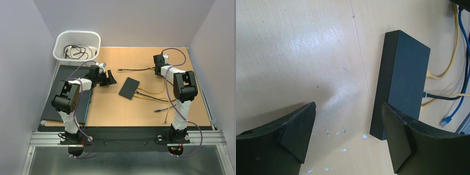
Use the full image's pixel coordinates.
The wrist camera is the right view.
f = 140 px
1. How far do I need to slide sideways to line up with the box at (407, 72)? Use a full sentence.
The left-right offset of the box at (407, 72) with respect to the end effector is 89 mm to the right.
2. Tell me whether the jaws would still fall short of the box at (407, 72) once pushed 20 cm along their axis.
No.
